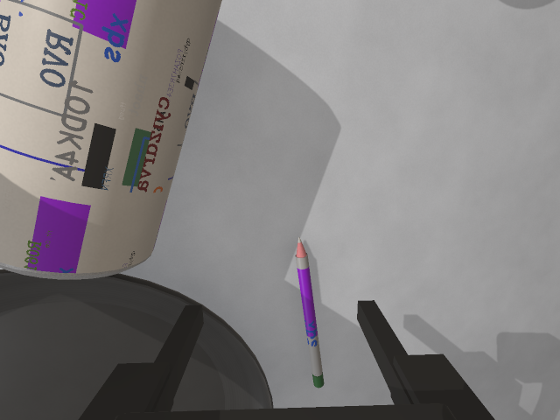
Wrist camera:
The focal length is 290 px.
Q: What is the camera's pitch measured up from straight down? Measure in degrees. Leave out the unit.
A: 21
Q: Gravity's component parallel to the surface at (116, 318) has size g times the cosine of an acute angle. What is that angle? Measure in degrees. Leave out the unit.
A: 90
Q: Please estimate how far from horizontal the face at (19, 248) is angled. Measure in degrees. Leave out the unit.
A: 8
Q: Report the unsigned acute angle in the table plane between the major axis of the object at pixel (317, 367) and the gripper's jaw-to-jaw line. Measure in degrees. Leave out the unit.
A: 83
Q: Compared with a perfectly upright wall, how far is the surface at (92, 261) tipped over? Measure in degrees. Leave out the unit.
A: 62
